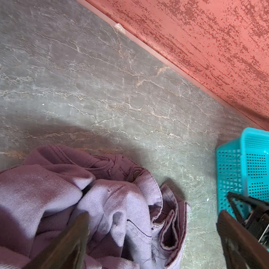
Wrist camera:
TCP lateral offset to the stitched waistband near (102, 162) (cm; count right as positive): -8.8
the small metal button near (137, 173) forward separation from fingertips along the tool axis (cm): 16.3
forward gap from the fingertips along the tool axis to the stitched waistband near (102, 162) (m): 0.160
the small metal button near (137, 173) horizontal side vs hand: left
